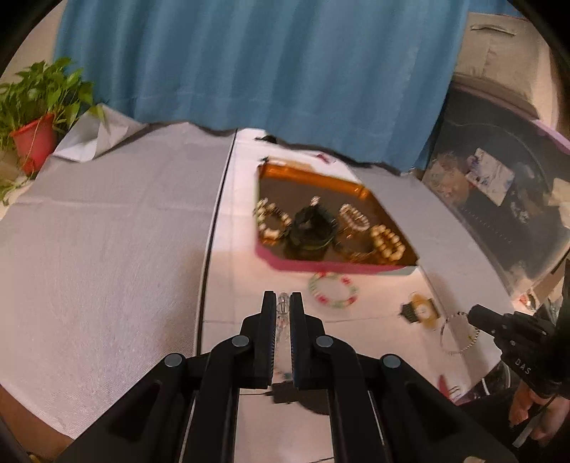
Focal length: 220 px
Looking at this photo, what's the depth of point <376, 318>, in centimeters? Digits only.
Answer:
22.6
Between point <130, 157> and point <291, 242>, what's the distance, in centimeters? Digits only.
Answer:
40.0
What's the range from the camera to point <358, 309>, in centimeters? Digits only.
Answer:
23.1
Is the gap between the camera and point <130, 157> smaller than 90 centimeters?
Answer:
yes
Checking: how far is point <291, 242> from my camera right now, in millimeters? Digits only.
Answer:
288
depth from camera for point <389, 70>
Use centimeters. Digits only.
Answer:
38.8
